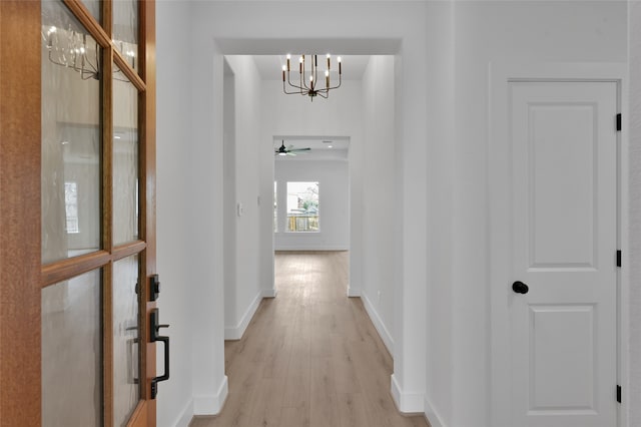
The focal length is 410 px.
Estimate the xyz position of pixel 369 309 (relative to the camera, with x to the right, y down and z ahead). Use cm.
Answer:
(61, 119, 505)

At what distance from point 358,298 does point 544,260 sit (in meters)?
4.01

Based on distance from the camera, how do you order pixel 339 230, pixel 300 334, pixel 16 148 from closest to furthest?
pixel 16 148, pixel 300 334, pixel 339 230

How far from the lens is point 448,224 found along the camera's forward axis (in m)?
2.18

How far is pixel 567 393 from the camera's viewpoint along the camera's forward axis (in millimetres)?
2205

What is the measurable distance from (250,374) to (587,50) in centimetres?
312

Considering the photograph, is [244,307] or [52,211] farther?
[244,307]

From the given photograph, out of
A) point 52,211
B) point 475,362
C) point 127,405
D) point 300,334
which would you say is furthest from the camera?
point 300,334

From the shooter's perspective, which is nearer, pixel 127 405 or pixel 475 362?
pixel 127 405

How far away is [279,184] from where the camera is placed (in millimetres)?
12242

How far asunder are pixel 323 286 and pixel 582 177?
5136mm

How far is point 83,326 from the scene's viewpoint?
859mm

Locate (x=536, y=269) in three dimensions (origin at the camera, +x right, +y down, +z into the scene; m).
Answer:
(1.16, 0.30, 2.19)

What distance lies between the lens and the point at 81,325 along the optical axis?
852 millimetres

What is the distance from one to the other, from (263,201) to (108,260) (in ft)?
17.1

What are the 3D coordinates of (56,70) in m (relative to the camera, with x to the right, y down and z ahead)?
(-0.50, -0.27, 0.76)

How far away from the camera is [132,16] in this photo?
1105 mm

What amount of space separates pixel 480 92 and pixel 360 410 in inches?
81.9

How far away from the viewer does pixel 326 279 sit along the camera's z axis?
7621mm

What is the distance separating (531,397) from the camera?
2203 mm

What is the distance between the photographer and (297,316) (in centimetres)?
497

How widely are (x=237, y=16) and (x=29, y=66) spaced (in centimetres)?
225

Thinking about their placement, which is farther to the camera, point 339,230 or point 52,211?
point 339,230
